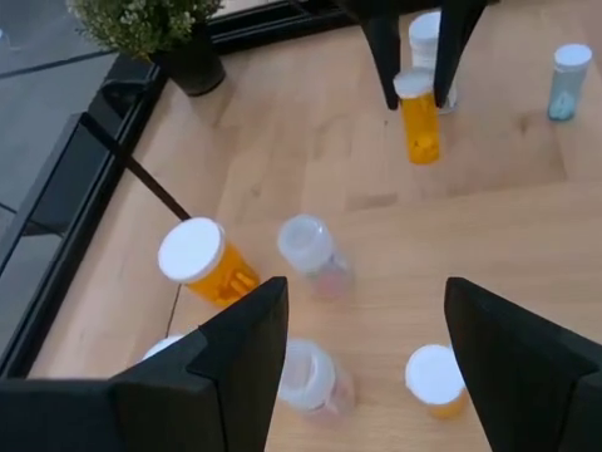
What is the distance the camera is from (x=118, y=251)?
0.456m

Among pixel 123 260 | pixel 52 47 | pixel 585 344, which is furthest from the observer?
pixel 52 47

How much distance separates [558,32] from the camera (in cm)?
40.4

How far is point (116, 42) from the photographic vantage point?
1.476 feet

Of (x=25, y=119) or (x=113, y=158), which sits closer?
(x=113, y=158)

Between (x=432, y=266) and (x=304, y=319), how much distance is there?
0.311 feet

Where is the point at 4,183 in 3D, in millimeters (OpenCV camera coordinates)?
(-1661, -235, 2394)

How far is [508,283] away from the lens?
0.801 feet

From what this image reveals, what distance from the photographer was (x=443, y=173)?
36.0 cm

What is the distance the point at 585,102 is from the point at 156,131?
49.9 centimetres

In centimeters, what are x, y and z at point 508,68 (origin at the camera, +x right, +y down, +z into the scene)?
(21.3, -16.2, 40.1)

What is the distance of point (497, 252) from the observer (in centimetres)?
25.7

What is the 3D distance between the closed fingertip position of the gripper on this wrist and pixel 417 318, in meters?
0.160

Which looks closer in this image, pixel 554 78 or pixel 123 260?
pixel 554 78

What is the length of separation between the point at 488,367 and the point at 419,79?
0.207m

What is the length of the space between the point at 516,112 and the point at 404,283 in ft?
0.722

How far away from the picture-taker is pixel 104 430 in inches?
1.50

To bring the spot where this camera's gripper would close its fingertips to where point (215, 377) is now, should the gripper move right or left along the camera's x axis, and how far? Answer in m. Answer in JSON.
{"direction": "left", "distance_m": 0.031}

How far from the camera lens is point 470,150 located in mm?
363

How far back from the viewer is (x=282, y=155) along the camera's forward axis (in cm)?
44.9

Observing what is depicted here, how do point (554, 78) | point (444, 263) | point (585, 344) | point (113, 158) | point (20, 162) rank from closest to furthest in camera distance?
1. point (585, 344)
2. point (444, 263)
3. point (554, 78)
4. point (113, 158)
5. point (20, 162)

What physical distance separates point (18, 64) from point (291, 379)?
4013 mm

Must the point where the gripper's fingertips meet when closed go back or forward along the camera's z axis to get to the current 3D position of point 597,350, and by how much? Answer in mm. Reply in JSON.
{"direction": "back", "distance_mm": 46}

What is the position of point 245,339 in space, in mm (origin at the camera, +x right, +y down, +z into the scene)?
(-10, 20, 72)

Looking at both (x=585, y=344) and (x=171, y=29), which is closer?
(x=585, y=344)

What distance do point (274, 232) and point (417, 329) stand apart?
0.457 ft

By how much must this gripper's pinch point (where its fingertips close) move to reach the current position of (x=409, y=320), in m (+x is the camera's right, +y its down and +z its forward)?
(0.051, 0.040, 0.146)
